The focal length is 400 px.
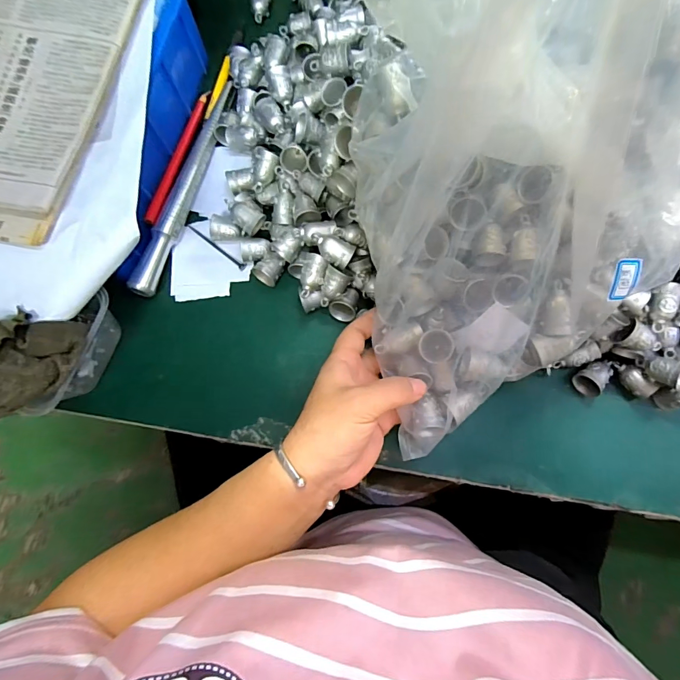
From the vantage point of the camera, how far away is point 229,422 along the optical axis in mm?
358

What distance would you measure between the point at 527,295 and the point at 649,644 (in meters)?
1.062

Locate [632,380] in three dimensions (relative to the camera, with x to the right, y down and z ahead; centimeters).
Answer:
(25.1, 3.5, 32.6)

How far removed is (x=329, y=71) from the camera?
361mm

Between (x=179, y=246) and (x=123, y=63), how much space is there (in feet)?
0.477

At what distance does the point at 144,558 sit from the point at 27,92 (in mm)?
353

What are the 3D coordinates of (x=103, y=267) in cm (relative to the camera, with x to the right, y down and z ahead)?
(-17.5, -5.3, 31.0)

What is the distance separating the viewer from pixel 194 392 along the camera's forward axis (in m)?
0.368

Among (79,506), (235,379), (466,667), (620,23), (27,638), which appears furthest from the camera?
(79,506)

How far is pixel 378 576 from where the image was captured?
0.232 metres

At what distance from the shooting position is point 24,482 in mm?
1086

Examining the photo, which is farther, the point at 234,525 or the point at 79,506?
the point at 79,506

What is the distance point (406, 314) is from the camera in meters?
0.302

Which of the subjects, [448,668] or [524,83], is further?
[448,668]

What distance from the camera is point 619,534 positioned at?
912 mm

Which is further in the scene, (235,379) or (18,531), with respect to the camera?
(18,531)

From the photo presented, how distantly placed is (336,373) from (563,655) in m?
0.186

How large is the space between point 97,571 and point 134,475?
93.8 cm

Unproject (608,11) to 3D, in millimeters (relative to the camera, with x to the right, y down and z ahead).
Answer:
(101, -122, 145)

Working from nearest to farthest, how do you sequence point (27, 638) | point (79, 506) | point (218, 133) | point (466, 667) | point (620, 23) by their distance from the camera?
point (620, 23) → point (466, 667) → point (27, 638) → point (218, 133) → point (79, 506)

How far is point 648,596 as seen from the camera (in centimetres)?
86.2

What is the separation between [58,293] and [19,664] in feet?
0.750

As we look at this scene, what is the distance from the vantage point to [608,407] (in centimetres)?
33.9
